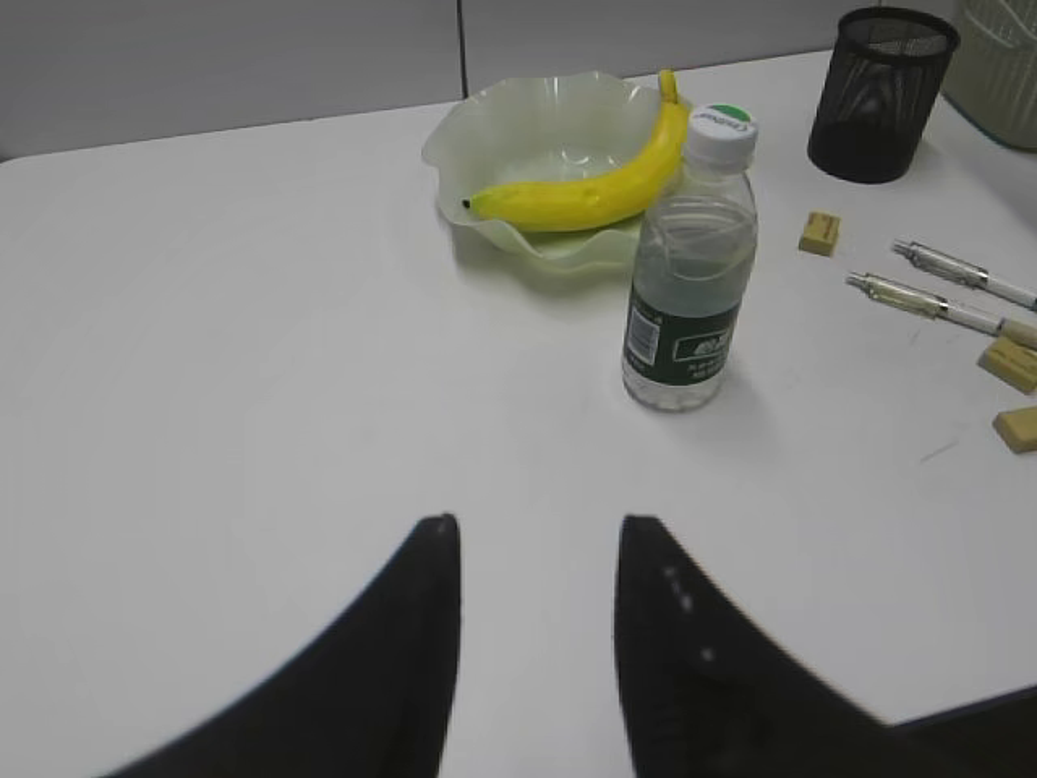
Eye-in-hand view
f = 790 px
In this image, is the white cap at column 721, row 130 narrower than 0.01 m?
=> no
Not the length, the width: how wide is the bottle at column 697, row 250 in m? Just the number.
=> 0.055
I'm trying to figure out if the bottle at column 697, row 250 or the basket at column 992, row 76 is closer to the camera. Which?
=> bottle
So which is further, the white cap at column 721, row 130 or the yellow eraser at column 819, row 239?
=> yellow eraser
